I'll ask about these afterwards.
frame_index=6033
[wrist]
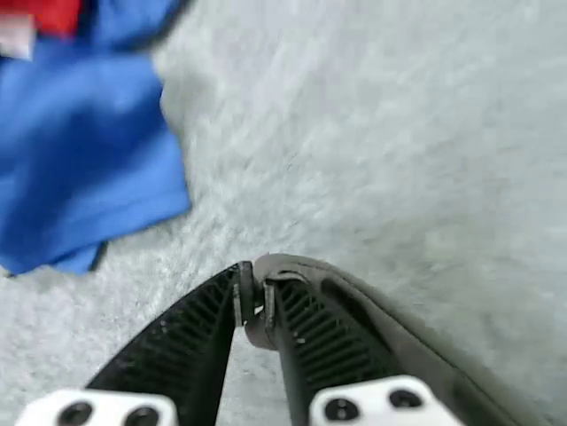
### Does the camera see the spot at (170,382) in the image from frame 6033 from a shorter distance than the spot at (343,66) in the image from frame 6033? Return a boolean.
true

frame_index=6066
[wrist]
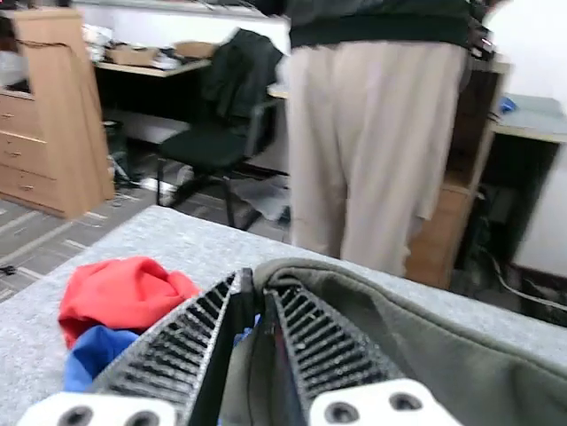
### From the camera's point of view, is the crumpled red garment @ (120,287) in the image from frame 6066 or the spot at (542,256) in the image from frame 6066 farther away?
The spot at (542,256) in the image from frame 6066 is farther.

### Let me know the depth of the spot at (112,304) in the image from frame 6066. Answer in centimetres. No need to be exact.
The depth is 43 cm.

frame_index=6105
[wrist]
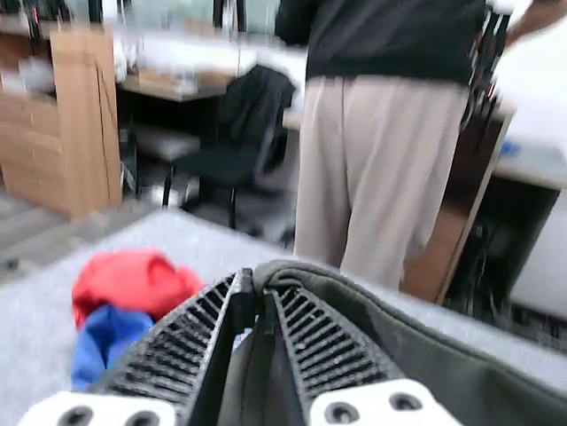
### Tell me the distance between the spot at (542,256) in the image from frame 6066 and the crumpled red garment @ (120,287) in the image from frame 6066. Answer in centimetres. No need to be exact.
I'd say 158 cm.

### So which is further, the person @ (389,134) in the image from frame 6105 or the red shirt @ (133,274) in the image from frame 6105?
Looks like the person.

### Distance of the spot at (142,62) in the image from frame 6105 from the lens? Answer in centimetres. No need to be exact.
The spot at (142,62) in the image from frame 6105 sits about 223 cm away.

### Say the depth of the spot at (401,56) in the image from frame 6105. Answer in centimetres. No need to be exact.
Close to 71 cm.

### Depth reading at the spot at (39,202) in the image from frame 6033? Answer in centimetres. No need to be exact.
Estimated at 21 cm.

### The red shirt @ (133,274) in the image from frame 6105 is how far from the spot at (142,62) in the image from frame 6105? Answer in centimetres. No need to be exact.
Around 203 cm.

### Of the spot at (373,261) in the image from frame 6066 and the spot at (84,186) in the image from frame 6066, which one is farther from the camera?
Probably the spot at (84,186) in the image from frame 6066.

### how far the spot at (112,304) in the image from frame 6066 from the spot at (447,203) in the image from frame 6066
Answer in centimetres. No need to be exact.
Approximately 100 cm.

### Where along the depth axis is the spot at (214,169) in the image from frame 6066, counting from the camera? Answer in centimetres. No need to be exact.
I'd estimate 160 cm.

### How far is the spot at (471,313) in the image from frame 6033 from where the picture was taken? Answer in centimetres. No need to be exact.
Approximately 25 cm.

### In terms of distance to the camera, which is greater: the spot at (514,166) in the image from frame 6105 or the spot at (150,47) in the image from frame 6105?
It would be the spot at (150,47) in the image from frame 6105.

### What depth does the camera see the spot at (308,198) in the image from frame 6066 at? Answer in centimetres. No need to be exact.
The depth is 93 cm.

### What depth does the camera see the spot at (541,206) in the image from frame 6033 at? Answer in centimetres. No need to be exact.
I'd say 25 cm.

